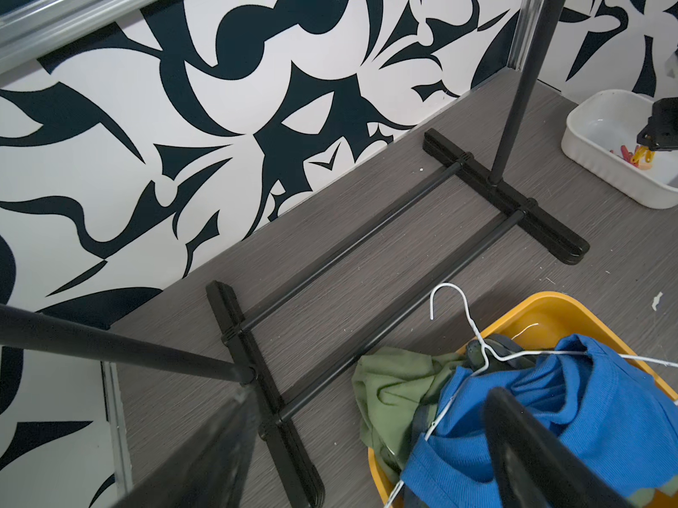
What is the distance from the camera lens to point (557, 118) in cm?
59.7

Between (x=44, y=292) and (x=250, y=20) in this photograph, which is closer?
(x=250, y=20)

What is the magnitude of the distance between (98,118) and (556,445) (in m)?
0.537

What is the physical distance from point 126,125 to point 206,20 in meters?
0.174

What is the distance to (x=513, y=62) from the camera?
2.325 ft

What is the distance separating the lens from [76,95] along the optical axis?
37.3 centimetres

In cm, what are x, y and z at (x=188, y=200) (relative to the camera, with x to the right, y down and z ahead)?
(-26.8, -9.2, 53.9)

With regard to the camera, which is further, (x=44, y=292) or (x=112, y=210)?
(x=44, y=292)

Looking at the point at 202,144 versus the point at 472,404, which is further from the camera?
the point at 202,144

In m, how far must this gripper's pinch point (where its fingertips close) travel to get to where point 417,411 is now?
0.271

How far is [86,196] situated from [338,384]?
0.461 m

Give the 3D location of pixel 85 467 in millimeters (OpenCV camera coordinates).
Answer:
(-399, 318, 505)

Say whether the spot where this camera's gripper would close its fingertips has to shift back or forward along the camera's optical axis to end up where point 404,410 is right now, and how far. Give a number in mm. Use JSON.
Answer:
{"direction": "forward", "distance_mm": 225}

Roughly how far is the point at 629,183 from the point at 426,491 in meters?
0.582

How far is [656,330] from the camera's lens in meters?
0.388

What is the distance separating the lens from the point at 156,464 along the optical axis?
0.480 m

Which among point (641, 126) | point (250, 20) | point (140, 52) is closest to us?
point (140, 52)

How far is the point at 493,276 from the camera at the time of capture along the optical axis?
1.575ft

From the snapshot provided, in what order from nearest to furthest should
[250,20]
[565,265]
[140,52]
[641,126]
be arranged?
[140,52], [250,20], [565,265], [641,126]

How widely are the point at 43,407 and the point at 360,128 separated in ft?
2.347

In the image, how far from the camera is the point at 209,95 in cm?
44.5

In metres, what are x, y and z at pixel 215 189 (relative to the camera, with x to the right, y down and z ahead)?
(-0.227, -0.114, 0.551)

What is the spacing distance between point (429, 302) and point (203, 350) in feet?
1.359

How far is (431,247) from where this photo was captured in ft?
1.747

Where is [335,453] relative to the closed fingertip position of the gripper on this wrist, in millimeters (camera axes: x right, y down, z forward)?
(-11, 224, 328)

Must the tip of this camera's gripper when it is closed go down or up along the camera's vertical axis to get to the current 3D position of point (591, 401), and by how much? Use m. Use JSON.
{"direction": "down", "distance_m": 0.091}

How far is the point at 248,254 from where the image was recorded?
62.4 cm
